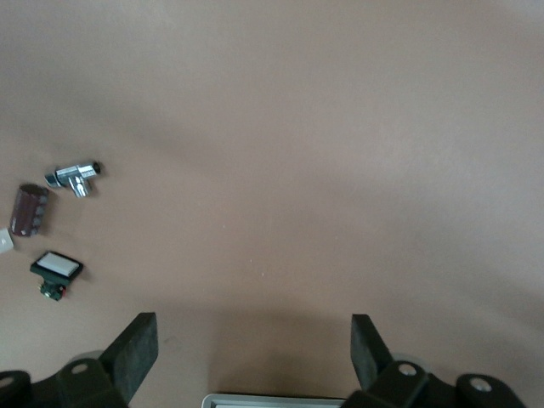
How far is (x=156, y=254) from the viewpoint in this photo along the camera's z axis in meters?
0.44

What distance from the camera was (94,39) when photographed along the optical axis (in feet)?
1.17

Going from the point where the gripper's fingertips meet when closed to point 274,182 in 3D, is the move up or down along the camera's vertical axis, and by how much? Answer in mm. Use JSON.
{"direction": "up", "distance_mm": 93}

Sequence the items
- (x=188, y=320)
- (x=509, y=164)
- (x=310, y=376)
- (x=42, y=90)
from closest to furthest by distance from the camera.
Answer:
(x=42, y=90), (x=509, y=164), (x=188, y=320), (x=310, y=376)

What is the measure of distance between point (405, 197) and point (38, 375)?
0.59m

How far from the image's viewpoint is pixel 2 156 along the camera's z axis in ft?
1.29

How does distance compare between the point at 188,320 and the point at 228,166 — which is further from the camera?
the point at 188,320

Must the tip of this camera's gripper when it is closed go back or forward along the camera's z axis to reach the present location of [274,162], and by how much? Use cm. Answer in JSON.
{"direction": "forward", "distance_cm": 23.6}

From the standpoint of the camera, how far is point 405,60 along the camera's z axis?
1.201 feet

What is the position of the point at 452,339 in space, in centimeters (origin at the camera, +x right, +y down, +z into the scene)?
(26.5, 19.6, 48.6)

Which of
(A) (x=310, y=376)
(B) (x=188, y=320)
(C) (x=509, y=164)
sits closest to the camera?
(C) (x=509, y=164)

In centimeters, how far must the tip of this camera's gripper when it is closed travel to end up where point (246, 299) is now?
30.4

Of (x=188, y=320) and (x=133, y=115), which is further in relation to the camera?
(x=188, y=320)

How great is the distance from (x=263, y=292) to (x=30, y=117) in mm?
358

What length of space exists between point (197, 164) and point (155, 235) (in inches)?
4.35

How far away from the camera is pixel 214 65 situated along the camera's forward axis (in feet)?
1.20

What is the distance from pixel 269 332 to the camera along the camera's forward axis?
47.7 cm

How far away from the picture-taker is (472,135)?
393 millimetres

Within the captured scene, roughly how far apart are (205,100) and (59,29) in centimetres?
17.0

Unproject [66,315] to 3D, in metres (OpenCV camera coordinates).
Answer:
(-0.296, 0.154, 0.464)

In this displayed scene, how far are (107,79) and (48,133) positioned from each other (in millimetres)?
100

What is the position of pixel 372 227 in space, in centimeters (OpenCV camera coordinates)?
(12.7, 2.6, 42.8)

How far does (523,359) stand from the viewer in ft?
1.64

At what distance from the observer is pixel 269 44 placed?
0.36m

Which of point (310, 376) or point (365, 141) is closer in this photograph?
point (365, 141)

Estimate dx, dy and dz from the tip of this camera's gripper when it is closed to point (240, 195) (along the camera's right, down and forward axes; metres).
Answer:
(-0.032, -0.078, 0.248)

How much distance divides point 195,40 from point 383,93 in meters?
0.22
